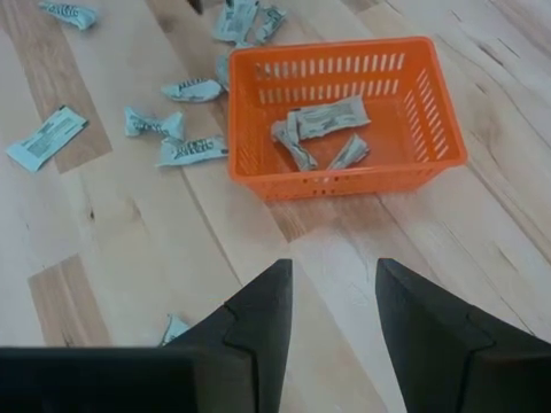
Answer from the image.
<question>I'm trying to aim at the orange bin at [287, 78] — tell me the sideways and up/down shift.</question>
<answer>2.1 centimeters to the left / 4.9 centimeters up</answer>
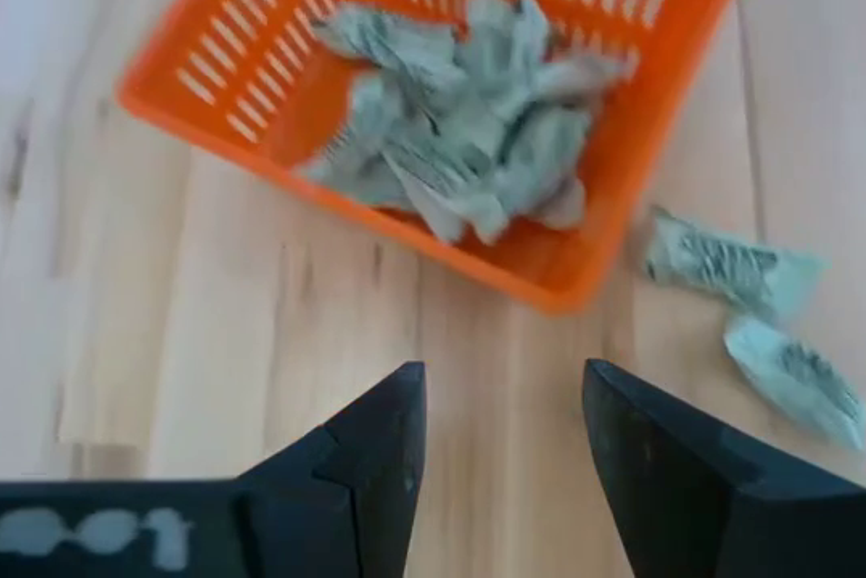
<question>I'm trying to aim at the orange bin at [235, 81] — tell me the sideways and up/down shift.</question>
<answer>9.2 centimeters to the left / 6.3 centimeters up</answer>
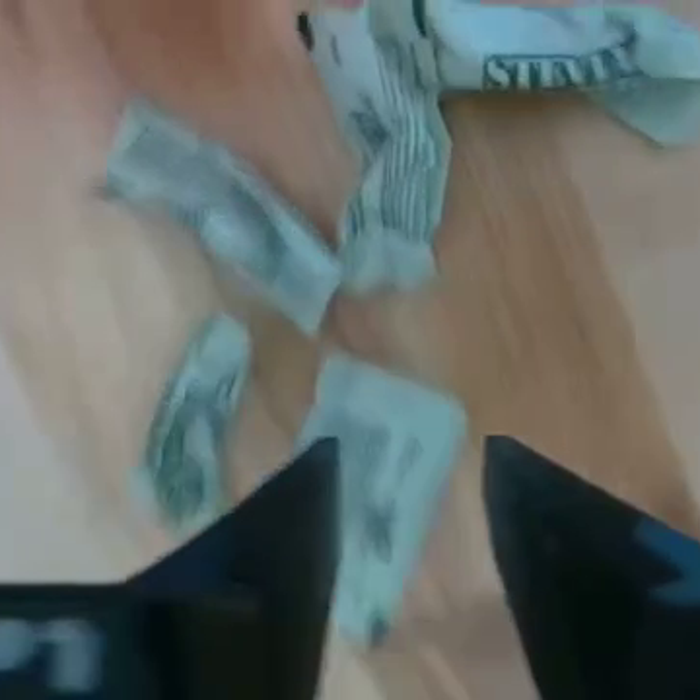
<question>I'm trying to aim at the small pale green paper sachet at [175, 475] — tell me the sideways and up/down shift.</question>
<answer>5.1 centimeters to the left / 1.6 centimeters down</answer>
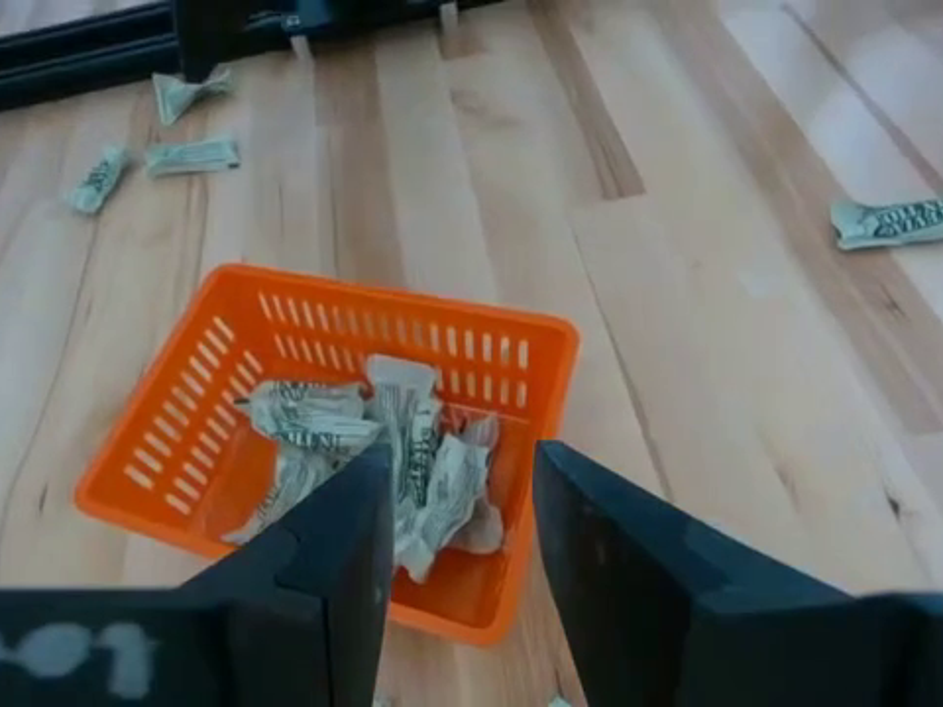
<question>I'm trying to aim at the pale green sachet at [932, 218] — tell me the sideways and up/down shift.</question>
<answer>22.3 centimeters to the right / 1.8 centimeters up</answer>
